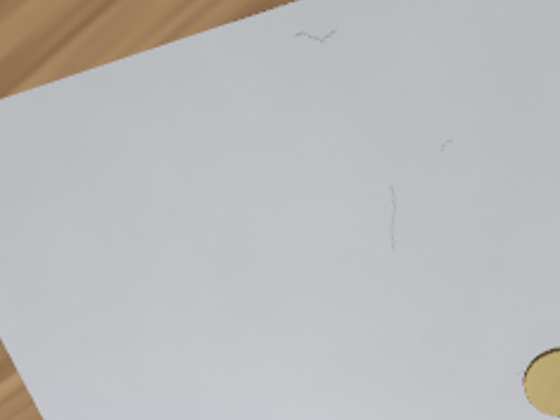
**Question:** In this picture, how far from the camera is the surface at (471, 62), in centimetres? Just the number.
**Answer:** 21.2

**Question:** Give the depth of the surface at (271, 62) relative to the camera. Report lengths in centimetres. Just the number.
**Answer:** 21.9

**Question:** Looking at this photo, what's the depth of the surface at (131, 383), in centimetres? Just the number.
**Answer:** 25.9

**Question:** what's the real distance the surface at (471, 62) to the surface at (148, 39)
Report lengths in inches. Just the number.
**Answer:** 2.9

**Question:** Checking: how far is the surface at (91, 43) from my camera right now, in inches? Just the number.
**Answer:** 8.9

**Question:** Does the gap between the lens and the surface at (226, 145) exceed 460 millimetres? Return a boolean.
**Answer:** false

